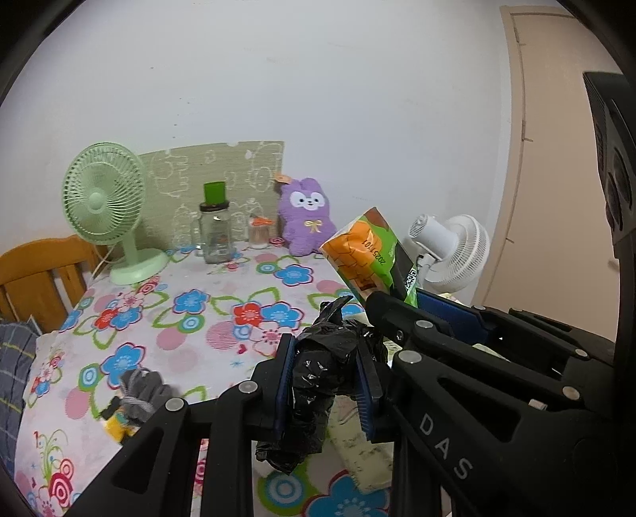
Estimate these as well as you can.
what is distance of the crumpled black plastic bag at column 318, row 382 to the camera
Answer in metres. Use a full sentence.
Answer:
The z-distance from the camera to the crumpled black plastic bag at column 318, row 382 is 0.092 metres.
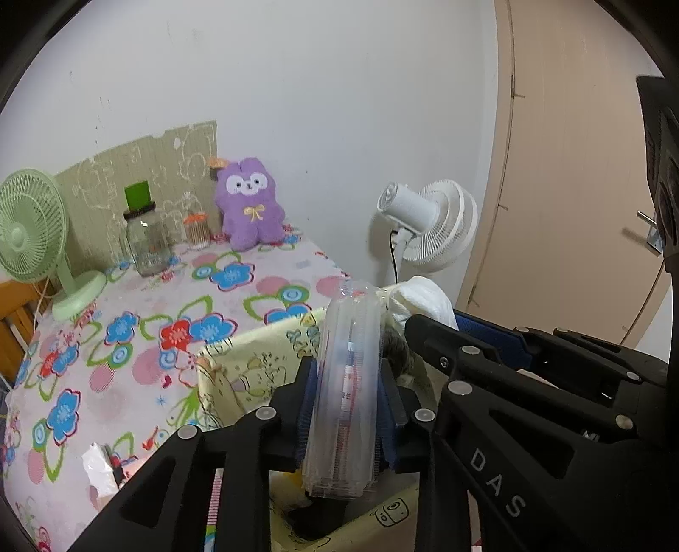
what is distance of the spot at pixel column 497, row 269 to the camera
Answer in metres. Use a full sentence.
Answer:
The z-distance from the camera to the spot at pixel column 497, row 269 is 1.053 metres.
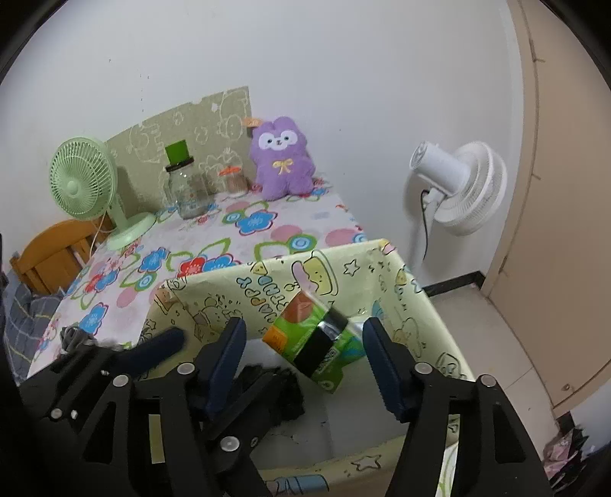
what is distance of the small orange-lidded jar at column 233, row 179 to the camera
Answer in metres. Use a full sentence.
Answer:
The z-distance from the camera to the small orange-lidded jar at column 233, row 179 is 0.544 metres.
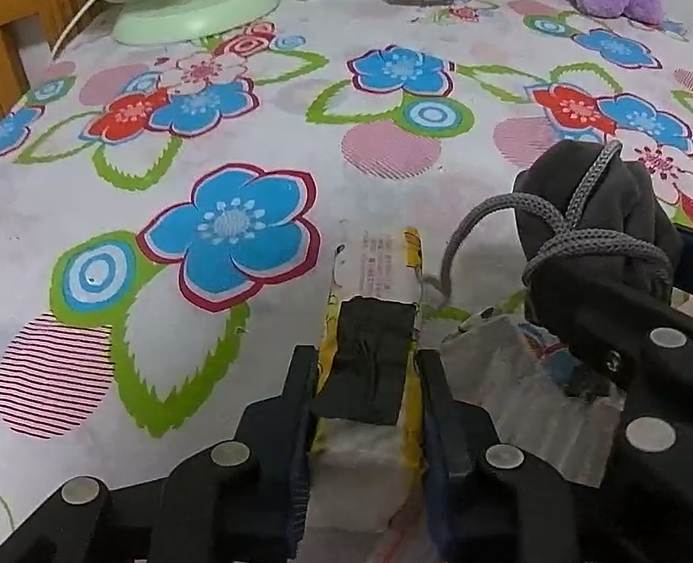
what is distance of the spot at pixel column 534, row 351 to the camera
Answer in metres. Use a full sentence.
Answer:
The z-distance from the camera to the spot at pixel column 534, row 351 is 0.172 metres.
